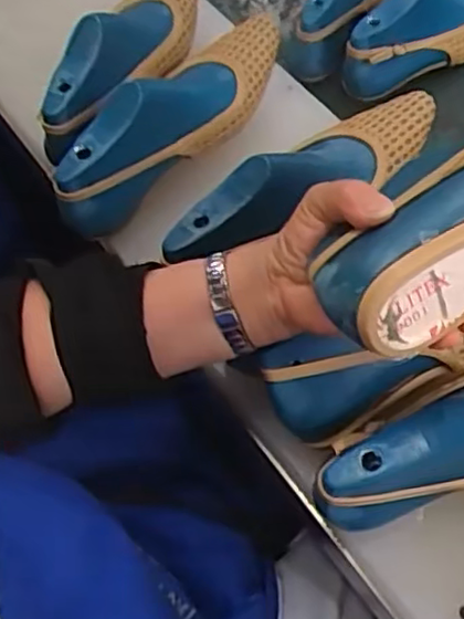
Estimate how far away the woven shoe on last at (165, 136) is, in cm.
56.6
